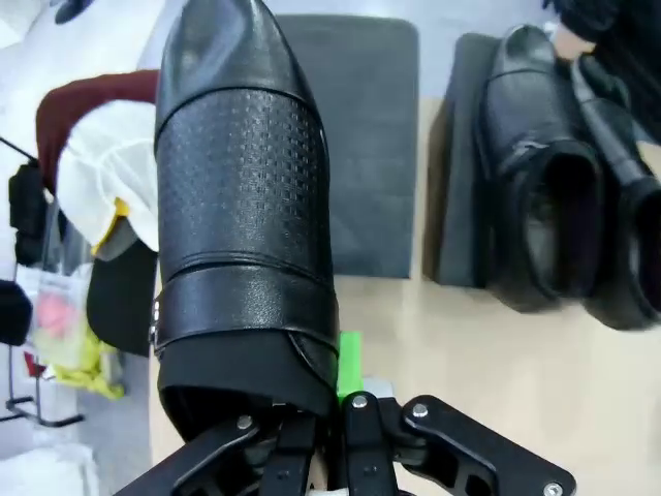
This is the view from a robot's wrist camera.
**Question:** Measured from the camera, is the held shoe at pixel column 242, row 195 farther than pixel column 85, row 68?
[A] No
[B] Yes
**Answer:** A

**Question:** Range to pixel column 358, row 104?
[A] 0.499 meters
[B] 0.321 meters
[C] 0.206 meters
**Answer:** B

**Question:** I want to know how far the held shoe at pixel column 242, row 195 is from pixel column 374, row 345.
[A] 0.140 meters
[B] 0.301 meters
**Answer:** B

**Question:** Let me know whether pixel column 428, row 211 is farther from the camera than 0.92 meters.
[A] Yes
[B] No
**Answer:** B

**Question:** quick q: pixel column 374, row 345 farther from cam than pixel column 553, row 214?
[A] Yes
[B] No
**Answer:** A

